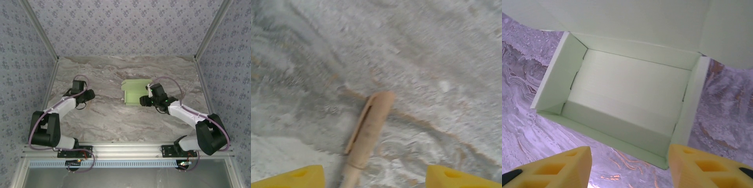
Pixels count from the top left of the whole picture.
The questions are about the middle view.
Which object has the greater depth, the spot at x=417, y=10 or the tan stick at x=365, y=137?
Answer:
The spot at x=417, y=10
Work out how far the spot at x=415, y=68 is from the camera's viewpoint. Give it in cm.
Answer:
~16.5 cm
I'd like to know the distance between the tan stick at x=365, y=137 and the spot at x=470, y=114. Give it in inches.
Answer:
~4.0 in
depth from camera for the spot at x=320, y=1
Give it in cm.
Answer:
~14.8 cm
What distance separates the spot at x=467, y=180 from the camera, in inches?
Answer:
~2.8 in
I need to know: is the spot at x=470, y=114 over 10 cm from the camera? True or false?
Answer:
True
